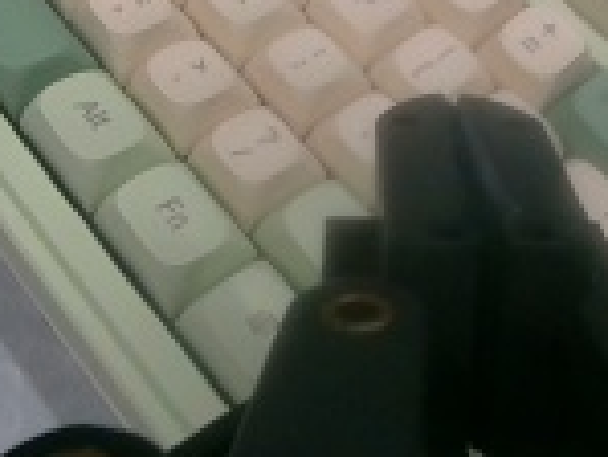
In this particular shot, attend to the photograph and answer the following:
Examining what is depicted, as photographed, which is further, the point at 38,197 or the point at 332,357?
the point at 38,197

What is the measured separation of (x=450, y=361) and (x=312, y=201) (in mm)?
69

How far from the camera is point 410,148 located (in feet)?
0.30

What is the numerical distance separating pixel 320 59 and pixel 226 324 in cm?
5.3

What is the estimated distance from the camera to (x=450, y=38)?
0.16 meters

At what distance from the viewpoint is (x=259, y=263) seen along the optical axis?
0.14 m

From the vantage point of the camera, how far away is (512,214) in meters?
0.08

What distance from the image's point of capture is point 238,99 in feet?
0.52

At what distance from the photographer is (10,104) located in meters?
0.16

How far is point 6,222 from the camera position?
152 mm

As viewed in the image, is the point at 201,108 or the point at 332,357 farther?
the point at 201,108

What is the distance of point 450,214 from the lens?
0.08 m

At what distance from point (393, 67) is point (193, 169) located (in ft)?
0.14

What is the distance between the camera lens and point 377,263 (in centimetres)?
8.5

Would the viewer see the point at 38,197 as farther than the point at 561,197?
Yes

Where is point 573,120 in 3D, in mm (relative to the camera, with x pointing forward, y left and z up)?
(157, -49, 20)

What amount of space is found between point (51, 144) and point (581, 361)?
10.7cm

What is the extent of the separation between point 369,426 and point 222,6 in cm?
11.9

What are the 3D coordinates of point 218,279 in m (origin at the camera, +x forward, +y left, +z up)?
(0.142, 0.013, -0.008)

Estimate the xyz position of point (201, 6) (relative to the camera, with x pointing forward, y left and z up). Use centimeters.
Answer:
(16.7, 1.9, 4.2)
